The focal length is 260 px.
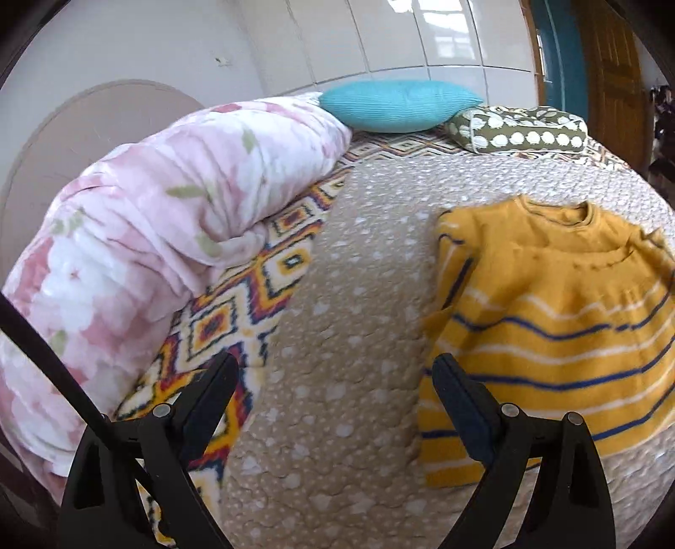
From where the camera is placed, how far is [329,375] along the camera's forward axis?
21.3 cm

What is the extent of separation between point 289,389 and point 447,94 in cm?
67.7

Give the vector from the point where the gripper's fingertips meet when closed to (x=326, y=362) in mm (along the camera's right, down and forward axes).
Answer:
(-7, 35, 91)

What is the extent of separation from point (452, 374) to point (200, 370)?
26.2cm

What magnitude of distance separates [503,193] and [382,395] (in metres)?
0.369

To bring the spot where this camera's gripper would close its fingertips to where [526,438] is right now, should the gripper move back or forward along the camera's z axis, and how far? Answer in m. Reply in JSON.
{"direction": "back", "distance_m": 0.081}

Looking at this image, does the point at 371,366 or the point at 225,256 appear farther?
the point at 225,256

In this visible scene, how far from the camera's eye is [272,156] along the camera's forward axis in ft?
1.180

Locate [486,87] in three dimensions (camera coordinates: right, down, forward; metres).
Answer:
(1.098, -1.425, 1.237)

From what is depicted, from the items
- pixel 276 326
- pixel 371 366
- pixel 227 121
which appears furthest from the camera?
pixel 227 121

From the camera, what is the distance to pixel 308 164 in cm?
44.1

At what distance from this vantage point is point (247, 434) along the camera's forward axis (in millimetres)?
188

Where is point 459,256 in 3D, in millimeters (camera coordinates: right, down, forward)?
(114, -25, 218)

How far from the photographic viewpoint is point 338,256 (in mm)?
329

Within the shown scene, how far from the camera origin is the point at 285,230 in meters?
0.437

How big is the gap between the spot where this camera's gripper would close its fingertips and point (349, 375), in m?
0.089

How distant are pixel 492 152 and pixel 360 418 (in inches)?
24.01

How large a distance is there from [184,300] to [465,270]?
361mm

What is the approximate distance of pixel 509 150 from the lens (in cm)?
45.0

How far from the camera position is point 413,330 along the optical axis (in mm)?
225

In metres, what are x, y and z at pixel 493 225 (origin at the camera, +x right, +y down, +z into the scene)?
(0.204, -0.074, 0.283)

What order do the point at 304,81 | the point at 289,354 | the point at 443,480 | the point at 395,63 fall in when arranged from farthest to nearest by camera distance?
the point at 304,81
the point at 395,63
the point at 289,354
the point at 443,480

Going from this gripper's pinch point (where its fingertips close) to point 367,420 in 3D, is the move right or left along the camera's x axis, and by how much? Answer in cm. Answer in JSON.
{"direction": "right", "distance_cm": 2.5}

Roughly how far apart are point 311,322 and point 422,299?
0.114 meters

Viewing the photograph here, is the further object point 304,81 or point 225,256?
point 304,81

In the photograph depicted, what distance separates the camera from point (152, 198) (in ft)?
0.750

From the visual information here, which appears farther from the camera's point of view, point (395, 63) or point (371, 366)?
point (395, 63)
